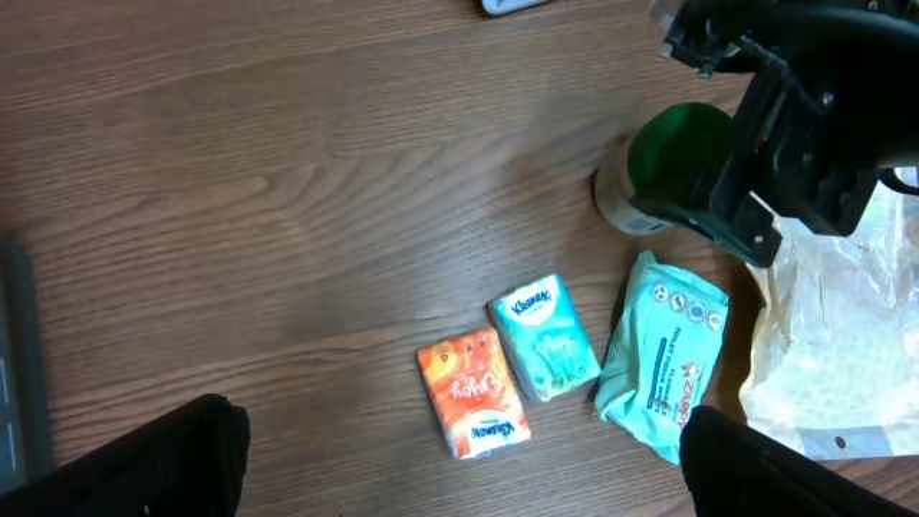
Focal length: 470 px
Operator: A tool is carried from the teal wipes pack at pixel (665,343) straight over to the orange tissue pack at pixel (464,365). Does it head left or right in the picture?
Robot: Left.
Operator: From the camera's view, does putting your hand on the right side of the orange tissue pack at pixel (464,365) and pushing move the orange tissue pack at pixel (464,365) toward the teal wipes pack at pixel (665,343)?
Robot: No.
